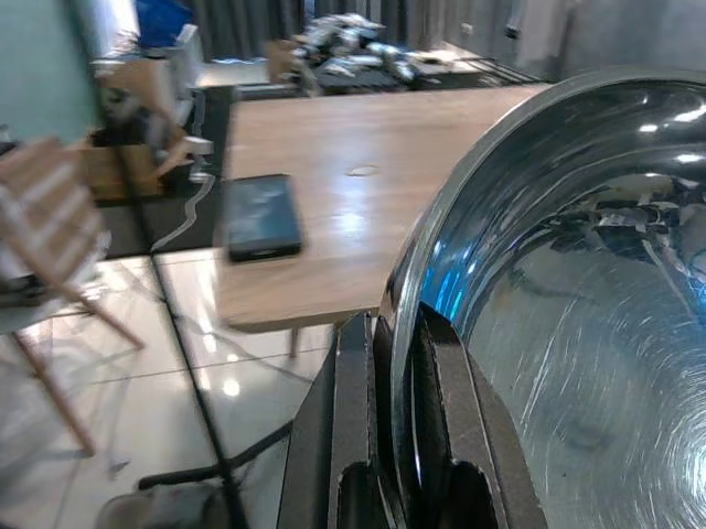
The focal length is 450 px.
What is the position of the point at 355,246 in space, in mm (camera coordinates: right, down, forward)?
(0, -16, 418)

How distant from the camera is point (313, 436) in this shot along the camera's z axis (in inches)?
2.70

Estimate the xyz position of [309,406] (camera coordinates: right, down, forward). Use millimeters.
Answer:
(-8, 24, 74)

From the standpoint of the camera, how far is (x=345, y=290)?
35.7 centimetres

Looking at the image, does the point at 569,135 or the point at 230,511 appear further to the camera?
the point at 230,511

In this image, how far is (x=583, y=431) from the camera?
0.12 m

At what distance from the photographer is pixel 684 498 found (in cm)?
12.3

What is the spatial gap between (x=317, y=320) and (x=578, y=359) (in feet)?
0.74

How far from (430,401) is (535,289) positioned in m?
0.07

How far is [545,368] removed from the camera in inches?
4.81

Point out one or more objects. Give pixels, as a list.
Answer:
- phone (261, 215)

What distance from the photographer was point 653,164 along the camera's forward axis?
0.13 meters

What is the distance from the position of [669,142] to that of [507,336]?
7.5 cm

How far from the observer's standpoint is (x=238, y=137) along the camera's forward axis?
748 mm

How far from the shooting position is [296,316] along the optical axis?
12.87 inches

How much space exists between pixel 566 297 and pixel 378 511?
0.09m

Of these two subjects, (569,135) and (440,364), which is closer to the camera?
(440,364)

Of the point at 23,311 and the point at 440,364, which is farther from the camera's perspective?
the point at 23,311
